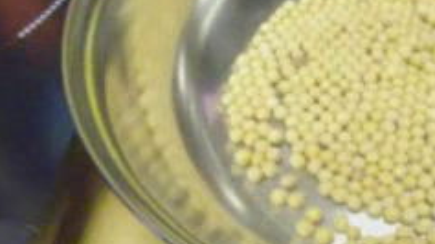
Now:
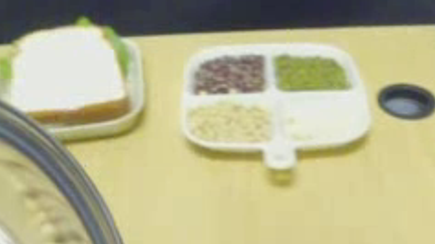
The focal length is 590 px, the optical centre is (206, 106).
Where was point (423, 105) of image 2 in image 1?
out of view
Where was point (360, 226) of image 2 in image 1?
out of view
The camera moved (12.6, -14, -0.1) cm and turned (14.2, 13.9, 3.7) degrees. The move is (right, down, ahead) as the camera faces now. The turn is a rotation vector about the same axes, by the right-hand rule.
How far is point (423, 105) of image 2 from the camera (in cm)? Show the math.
Match in image 1: out of view, so can't triangulate
Depth ≈ 49.8 cm
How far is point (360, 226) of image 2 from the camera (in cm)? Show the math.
Match in image 1: out of view, so can't triangulate
Depth ≈ 39.0 cm
